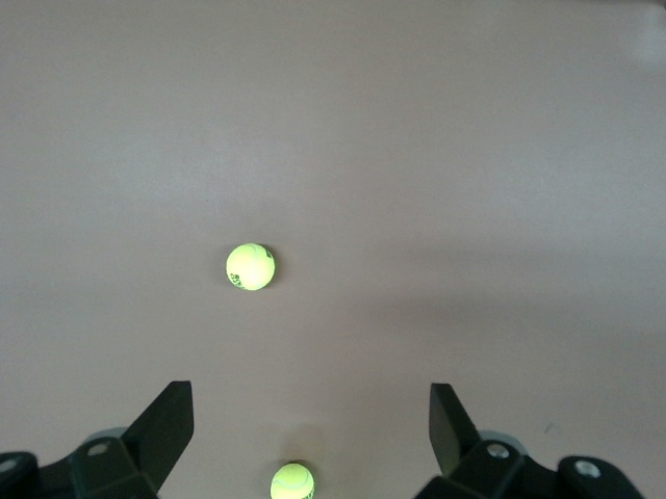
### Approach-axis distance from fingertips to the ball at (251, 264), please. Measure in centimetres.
40.1 centimetres

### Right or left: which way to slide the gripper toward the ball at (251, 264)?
left

